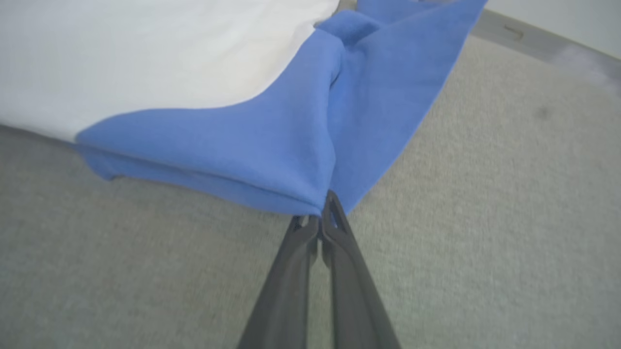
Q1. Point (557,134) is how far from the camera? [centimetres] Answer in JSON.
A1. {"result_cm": 20}

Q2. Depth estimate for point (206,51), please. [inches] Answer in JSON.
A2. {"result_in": 7}

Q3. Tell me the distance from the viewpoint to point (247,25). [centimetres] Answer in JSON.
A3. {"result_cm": 20}

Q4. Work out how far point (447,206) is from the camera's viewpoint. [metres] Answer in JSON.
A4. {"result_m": 0.16}

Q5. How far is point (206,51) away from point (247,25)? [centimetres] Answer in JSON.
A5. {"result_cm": 4}

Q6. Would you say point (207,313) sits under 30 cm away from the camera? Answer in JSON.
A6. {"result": true}

